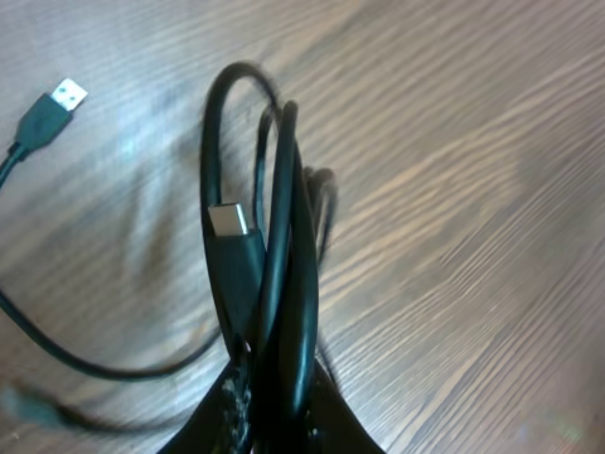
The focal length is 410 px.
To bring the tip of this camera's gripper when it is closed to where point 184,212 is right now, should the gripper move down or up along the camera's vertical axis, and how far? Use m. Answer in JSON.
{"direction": "up", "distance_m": 0.043}

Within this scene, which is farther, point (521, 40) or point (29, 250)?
point (521, 40)

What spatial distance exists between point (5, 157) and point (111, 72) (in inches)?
2.83

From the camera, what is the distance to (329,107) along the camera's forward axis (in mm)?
281

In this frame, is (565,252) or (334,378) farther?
(565,252)

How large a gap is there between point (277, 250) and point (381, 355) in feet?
0.790

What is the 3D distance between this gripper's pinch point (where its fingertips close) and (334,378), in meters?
0.210

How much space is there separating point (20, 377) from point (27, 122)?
13.5 centimetres

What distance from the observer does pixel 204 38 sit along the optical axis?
0.803 ft

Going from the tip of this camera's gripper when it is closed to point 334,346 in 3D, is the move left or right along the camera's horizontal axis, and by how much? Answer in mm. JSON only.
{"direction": "right", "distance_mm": 28}

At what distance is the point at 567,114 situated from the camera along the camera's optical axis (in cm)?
38.3

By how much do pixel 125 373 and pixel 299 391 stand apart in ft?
0.625

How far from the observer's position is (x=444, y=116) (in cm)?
32.3

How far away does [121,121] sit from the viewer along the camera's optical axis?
0.227m

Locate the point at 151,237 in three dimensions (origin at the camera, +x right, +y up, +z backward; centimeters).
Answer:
(-8.9, -0.6, -23.5)

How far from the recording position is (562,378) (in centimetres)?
39.3

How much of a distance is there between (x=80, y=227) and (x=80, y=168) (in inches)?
1.29

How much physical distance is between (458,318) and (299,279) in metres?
0.284

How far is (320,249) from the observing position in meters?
0.282

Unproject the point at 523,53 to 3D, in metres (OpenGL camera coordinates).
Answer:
(0.188, 0.148, -0.357)

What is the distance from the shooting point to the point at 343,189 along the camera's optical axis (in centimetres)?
28.8

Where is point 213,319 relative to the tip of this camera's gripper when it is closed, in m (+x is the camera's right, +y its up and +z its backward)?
(-0.049, -0.024, -0.157)

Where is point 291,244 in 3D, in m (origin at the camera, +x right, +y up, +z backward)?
(-0.003, -0.004, -0.095)

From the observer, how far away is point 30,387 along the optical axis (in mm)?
211

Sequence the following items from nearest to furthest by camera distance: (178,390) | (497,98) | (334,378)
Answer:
(178,390)
(334,378)
(497,98)

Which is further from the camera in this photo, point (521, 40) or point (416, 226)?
point (521, 40)

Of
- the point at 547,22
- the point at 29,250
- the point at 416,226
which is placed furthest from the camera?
the point at 547,22
